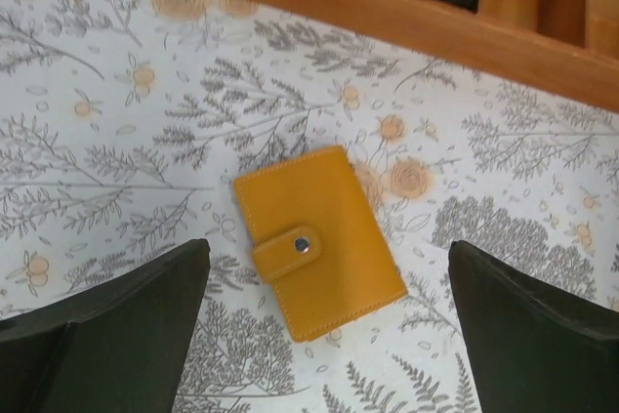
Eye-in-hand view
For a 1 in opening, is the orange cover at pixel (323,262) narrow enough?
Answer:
No.
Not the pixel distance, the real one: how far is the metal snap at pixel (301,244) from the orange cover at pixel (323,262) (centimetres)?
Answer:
~1.7 cm.
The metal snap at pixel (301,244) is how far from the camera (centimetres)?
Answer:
~24.3 cm.
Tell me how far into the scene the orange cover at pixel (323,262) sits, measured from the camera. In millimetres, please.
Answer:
~248 mm.
